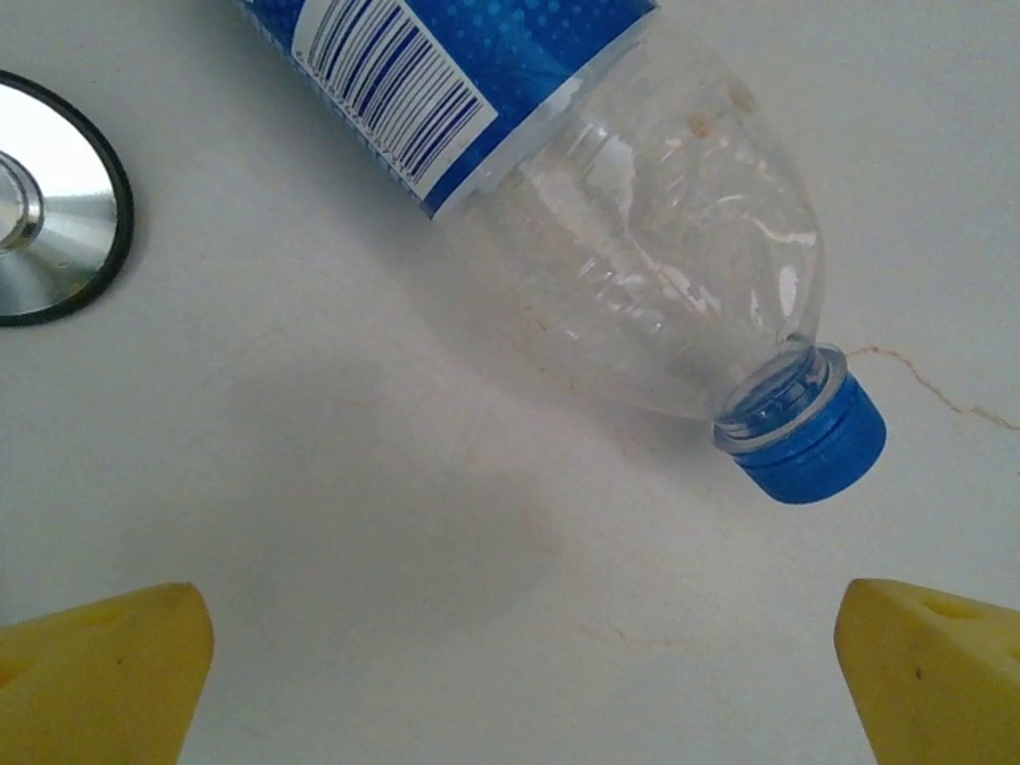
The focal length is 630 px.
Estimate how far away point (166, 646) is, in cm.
8.4
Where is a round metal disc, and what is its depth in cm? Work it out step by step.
Location: (48, 200)
Endpoints: (66, 102), (66, 314)
Span in pixels = 314 - 102 = 212 px
True span: about 3.9 cm
Distance = focal length * true span / span in pixels = 630 * 3.9 / 212 = 11.6 cm
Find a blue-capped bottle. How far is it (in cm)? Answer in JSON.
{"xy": [638, 238], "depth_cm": 10.7}
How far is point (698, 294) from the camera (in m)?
0.11
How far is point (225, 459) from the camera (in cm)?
13.0
